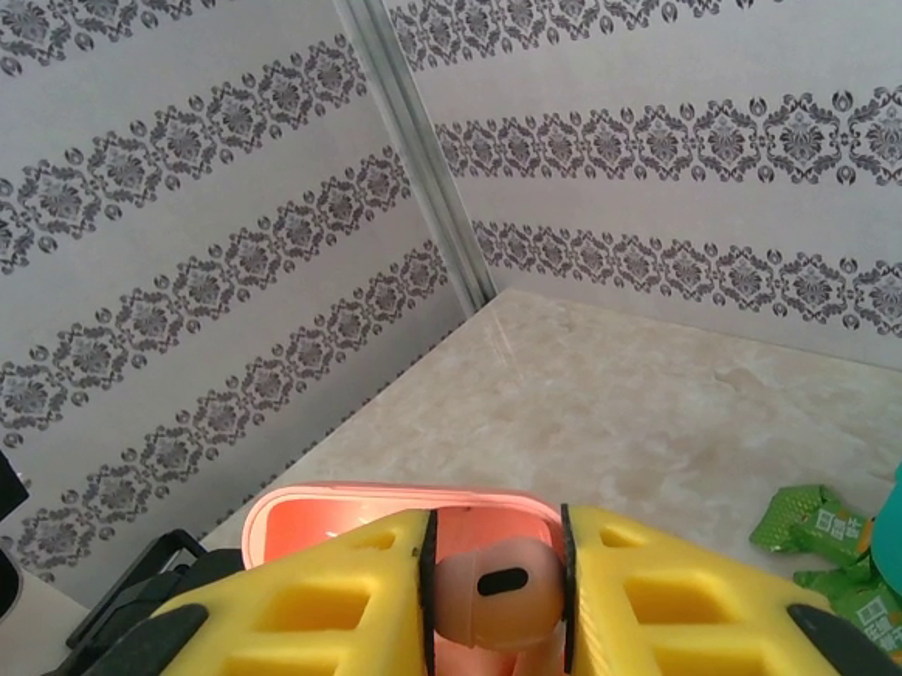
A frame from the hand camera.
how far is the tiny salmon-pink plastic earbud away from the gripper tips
It's 11 mm.
